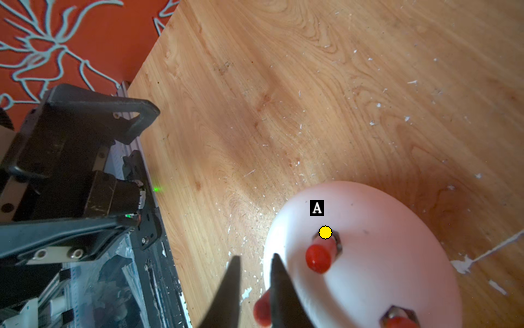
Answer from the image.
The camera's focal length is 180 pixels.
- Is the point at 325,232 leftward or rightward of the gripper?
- Looks like right.
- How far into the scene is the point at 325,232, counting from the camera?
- Roughly 3.9 in from the viewpoint.
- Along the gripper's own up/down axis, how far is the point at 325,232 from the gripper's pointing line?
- 0.4 in up in the tool frame.
